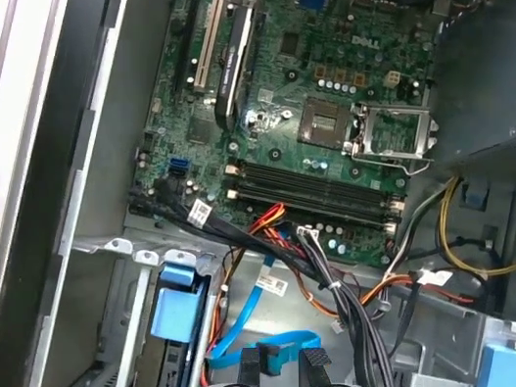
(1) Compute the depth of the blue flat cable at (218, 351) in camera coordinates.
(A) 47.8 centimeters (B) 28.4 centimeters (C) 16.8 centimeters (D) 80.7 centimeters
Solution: (B) 28.4 centimeters
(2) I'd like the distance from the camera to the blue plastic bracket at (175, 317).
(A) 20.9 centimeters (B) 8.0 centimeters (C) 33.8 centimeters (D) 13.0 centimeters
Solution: (A) 20.9 centimeters
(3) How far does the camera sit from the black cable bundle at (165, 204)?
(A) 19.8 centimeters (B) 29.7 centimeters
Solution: (B) 29.7 centimeters
